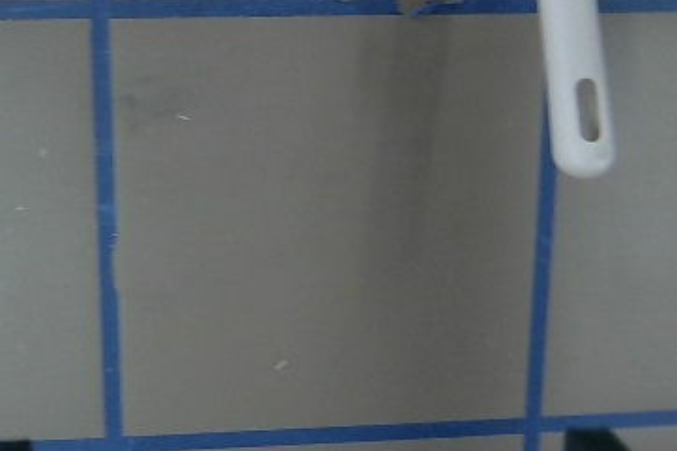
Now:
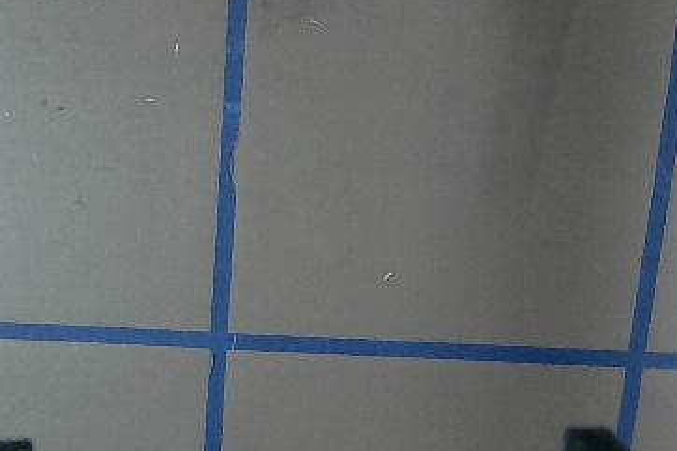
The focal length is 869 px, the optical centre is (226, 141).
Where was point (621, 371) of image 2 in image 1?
[520, 438]
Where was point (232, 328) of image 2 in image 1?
[127, 431]
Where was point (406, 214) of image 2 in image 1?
[292, 302]
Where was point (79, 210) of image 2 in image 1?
out of view
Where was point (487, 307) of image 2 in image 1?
[381, 387]
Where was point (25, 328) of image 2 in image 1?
out of view
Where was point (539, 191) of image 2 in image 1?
[423, 269]
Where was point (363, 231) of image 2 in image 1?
[250, 322]
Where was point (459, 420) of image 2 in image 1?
out of view
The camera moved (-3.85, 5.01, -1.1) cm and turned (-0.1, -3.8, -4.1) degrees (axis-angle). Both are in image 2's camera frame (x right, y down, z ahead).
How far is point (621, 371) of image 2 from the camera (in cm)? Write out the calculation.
In image 1: (520, 438)
Lens distortion: small
Corrected for the turn = (520, 438) rotated by (0.1, 3.8, 4.1) degrees = (563, 466)
Parallax in y = 466 - 371 = 95 px
Pixels from centre = 466 - 141 = 325 px
Depth = (focal length * move down - pixels from centre * move ahead) / parallax = (869 * 5.01 - 325 * (-1.1)) / 95 = (4353.69 - (-357.5)) / 95 = 4711.19 / 95 = 49.6 cm
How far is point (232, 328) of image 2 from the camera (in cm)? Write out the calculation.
In image 1: (127, 431)
Lens distortion: small
Corrected for the turn = (127, 431) rotated by (0.1, 3.8, 4.1) degrees = (165, 422)
Parallax in y = 422 - 328 = 94 px
Pixels from centre = 422 - 141 = 281 px
Depth = (focal length * move down - pixels from centre * move ahead) / parallax = (869 * 5.01 - 281 * (-1.1)) / 94 = (4353.69 - (-309.1)) / 94 = 4662.79 / 94 = 49.6 cm
